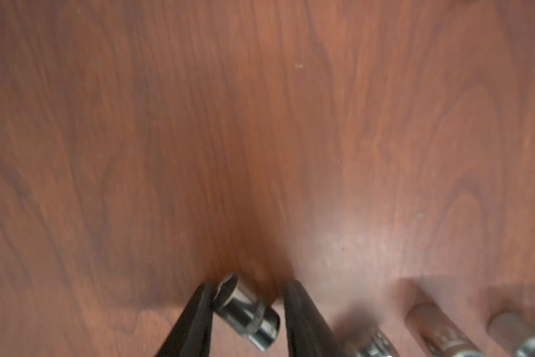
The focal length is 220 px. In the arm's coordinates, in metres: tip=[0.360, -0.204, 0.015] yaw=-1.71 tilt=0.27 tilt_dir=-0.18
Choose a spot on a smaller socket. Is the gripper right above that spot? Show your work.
Smaller socket: at (243, 310)
Spot straight below the gripper: (251, 289)
Error right in the image ≈ -0.003 m
Error up in the image ≈ 0.001 m
Image right, in the arm's axes = (cos(yaw), sin(yaw)) = (cos(-1.71), sin(-1.71)) = (-0.139, -0.990)
Image up, in the arm's axes = (-sin(yaw), cos(yaw)) = (0.990, -0.139)
Move = error right × image right + error up × image up = -0.003 × (-0.139, -0.990) + 0.001 × (0.990, -0.139) = (0.001, 0.003) m
New position = tip + move = (0.360, -0.204) + (0.001, 0.003) = (0.361, -0.201) m
Distance to move = √(0.001² + 0.003²) = 0.003 m
Lined up (within 0.02 m)? 0.003 < 0.02, so yes
